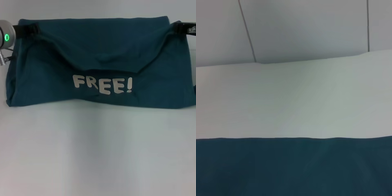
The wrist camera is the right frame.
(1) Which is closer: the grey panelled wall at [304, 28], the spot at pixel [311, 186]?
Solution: I'd say the spot at pixel [311, 186].
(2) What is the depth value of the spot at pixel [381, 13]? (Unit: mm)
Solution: About 745 millimetres.
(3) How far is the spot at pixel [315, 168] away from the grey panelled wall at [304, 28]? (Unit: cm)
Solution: Roughly 53.9 centimetres.
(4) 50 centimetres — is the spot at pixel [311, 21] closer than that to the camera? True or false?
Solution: false
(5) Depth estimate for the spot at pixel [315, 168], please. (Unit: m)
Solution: 0.408 metres, roughly.
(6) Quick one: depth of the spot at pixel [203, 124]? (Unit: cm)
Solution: Roughly 60.2 centimetres.
